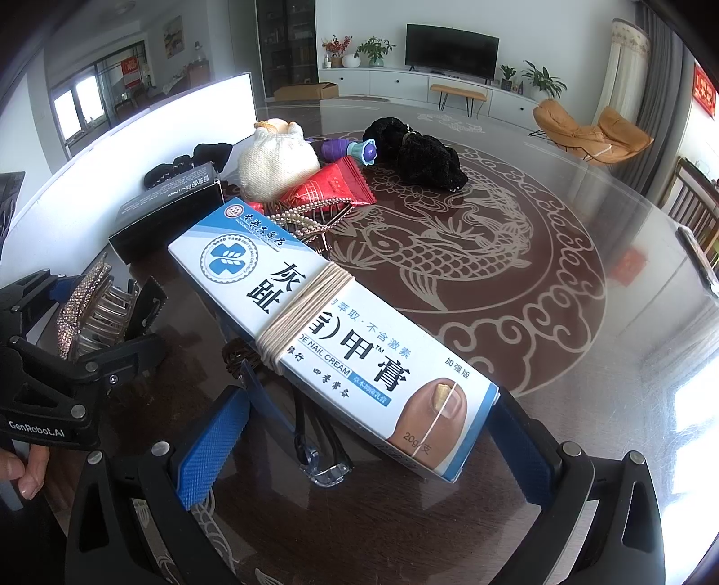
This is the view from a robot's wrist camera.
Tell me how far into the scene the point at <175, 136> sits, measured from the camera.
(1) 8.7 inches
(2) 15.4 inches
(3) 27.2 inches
(1)

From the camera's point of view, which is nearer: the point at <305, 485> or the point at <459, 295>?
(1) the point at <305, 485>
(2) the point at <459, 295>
(1)

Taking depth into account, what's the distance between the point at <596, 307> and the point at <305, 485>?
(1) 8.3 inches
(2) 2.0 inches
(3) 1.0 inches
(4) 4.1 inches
(1)

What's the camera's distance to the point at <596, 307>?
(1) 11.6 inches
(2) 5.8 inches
(2)

